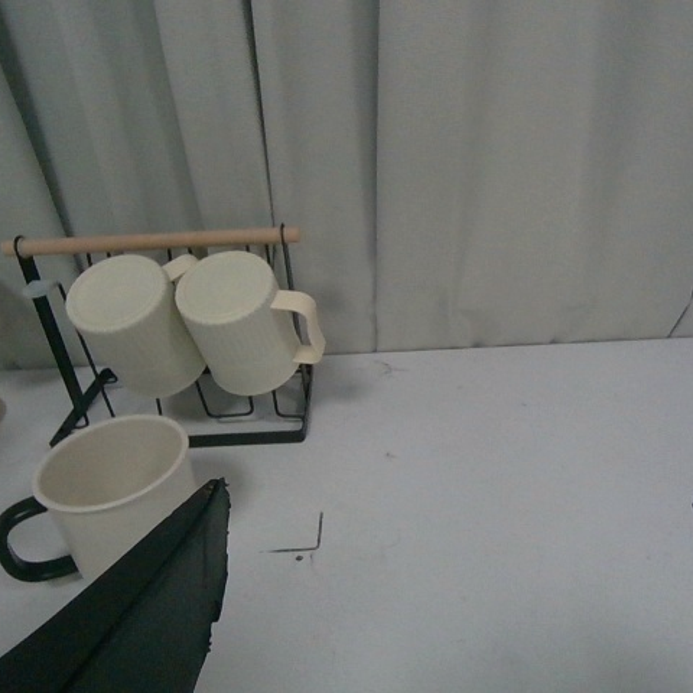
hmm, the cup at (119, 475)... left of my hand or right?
left
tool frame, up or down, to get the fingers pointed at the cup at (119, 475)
down
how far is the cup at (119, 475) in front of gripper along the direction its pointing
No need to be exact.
approximately 10 in
